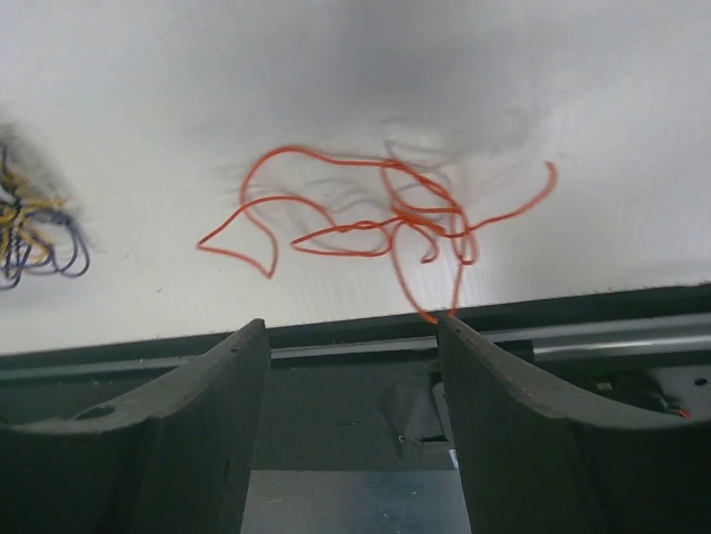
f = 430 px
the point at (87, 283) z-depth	28 centimetres
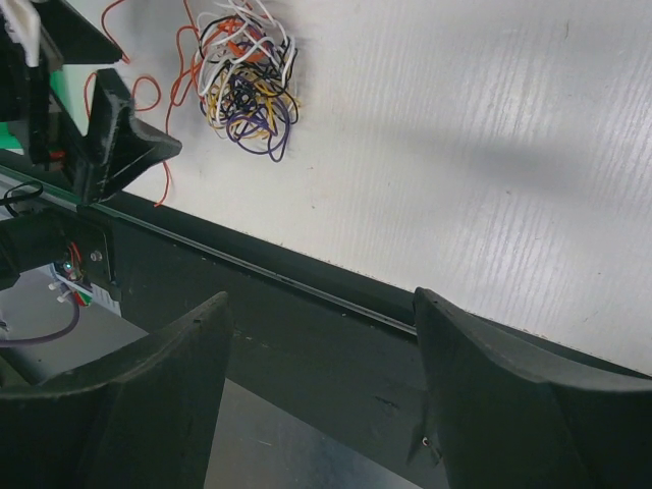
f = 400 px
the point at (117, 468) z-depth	7 centimetres
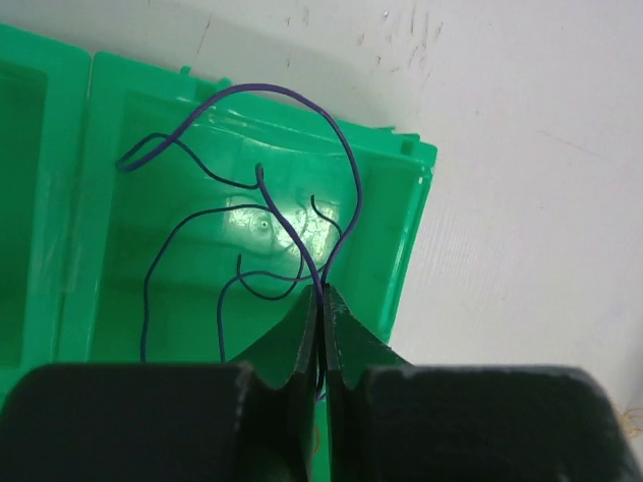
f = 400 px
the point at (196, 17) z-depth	20 centimetres
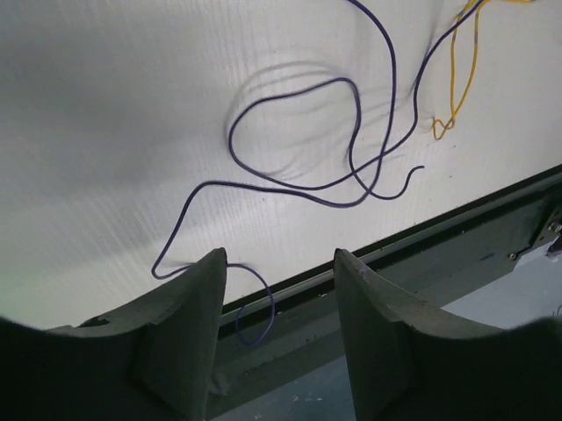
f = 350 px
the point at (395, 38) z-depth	17 centimetres
